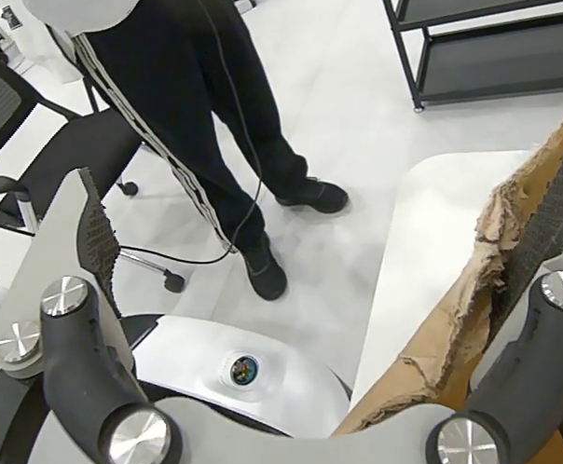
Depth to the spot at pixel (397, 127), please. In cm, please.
Roughly 142.2 cm from the viewpoint.
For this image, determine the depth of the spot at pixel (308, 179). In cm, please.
Estimated at 128.8 cm.
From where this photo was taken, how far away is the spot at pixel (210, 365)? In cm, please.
Roughly 86.0 cm from the viewpoint.
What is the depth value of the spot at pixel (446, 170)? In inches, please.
The spot at pixel (446, 170) sits about 17.5 in away.
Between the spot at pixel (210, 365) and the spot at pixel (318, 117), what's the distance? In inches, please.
The distance is about 39.8 in.
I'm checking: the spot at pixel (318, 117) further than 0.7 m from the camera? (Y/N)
Y
